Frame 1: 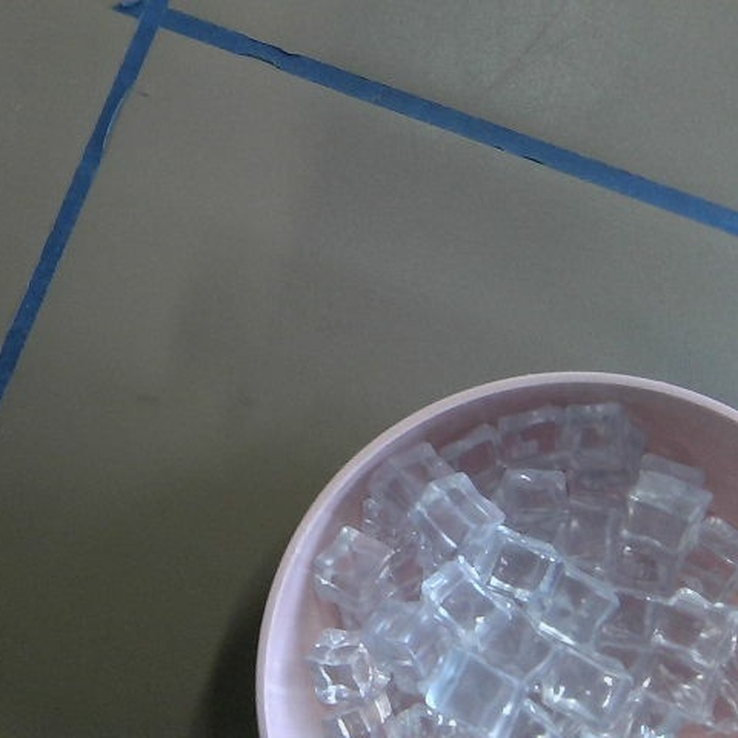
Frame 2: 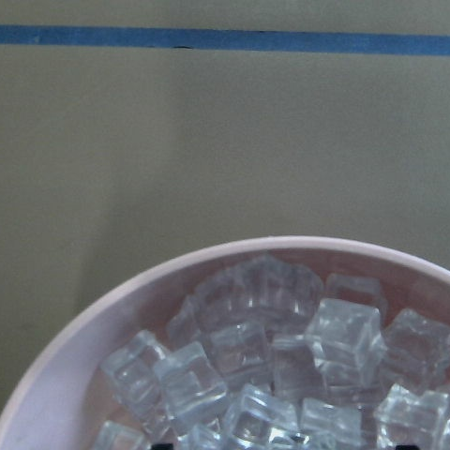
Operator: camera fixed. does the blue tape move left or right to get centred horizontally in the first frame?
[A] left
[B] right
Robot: [A]
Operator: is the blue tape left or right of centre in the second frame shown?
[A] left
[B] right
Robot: [A]
